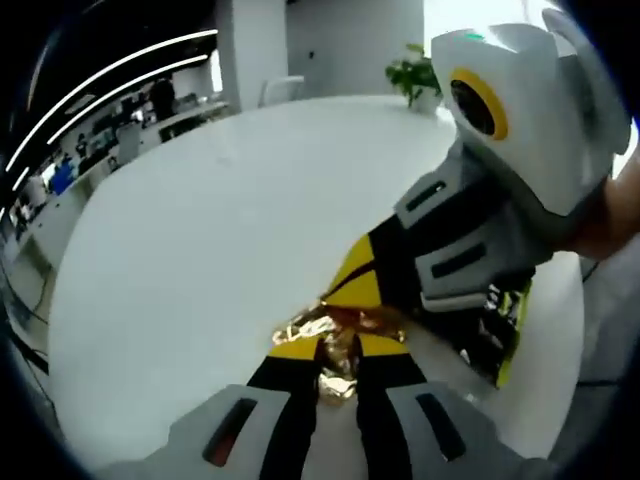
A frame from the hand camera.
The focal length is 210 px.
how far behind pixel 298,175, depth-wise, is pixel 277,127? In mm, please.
220 millimetres.
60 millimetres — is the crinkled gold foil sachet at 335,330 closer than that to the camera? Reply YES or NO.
NO.
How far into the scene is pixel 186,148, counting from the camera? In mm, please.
470 millimetres.
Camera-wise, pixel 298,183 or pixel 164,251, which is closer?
Pixel 164,251.
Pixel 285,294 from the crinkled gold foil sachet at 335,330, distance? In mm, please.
47 millimetres.
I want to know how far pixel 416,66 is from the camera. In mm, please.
606 millimetres.
